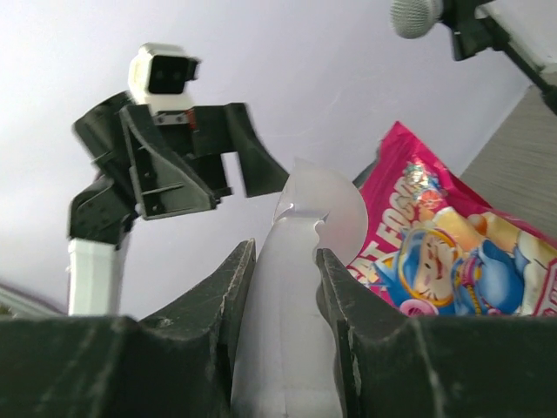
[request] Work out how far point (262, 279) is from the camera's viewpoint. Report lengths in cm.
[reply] Approximately 12.2 centimetres
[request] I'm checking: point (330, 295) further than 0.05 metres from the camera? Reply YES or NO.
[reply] YES
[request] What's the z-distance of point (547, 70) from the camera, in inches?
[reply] Approximately 27.9 inches
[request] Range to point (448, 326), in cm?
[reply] Approximately 3.9 centimetres
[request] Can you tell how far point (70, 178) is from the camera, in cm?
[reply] Approximately 76.0 centimetres
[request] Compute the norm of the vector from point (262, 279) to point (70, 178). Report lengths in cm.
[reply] Approximately 76.0 centimetres
